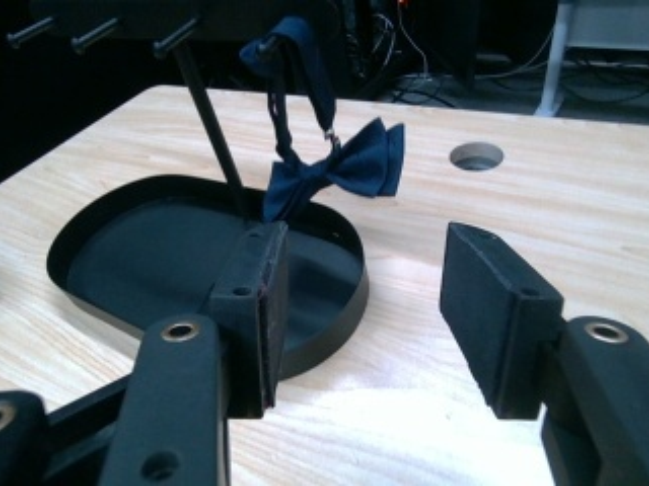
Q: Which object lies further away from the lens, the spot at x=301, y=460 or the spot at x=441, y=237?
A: The spot at x=441, y=237
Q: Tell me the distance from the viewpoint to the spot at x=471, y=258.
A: 0.09 meters
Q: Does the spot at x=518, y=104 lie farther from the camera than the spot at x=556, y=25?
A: Yes
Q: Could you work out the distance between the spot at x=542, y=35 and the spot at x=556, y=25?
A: 0.36 meters
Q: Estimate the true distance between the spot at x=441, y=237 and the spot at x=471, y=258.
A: 0.27 meters
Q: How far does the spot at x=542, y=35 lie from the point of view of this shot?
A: 1.69 meters
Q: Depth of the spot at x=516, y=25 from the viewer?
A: 1.78 meters
